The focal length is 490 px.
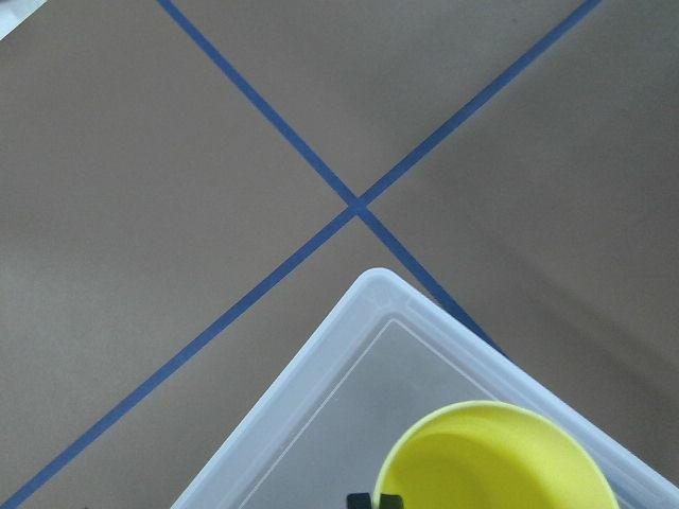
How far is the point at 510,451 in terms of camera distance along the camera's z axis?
22.0 centimetres

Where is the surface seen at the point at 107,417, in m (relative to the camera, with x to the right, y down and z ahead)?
(-0.185, 0.127, 0.392)

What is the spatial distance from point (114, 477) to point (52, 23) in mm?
439

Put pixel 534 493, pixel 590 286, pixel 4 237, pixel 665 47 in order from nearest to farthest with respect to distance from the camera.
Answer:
pixel 534 493, pixel 590 286, pixel 665 47, pixel 4 237

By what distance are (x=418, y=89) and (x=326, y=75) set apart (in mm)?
82

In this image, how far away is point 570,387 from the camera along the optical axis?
0.341m

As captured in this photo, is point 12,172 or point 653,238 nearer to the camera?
point 653,238

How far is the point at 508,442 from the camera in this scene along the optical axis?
8.58 inches

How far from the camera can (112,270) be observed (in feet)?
1.383

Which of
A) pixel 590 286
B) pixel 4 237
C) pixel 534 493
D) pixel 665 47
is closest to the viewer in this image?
pixel 534 493

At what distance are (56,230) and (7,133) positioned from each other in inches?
4.83

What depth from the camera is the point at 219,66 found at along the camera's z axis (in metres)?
0.452

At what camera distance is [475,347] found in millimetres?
356

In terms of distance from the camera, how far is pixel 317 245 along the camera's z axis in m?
0.396

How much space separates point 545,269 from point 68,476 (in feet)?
1.314

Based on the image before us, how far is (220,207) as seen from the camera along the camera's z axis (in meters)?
0.419

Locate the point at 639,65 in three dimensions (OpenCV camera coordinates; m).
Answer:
(0.235, -0.151, 0.385)

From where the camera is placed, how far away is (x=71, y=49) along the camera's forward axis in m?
0.485

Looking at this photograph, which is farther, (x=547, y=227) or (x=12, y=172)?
(x=12, y=172)

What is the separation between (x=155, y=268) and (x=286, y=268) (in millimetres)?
114

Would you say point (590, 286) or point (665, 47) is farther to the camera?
point (665, 47)

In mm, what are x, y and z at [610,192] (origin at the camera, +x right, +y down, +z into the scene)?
(201, -48, 367)

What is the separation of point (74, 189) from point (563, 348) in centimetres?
43.0
